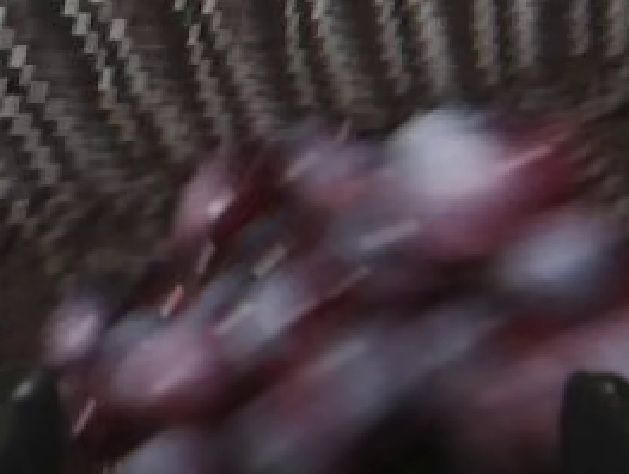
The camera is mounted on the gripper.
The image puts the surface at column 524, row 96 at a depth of 0.291 m.
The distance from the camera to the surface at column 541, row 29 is 0.280 m.
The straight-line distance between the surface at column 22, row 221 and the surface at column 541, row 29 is 0.138 m.
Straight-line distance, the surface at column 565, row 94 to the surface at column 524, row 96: 0.010 m.
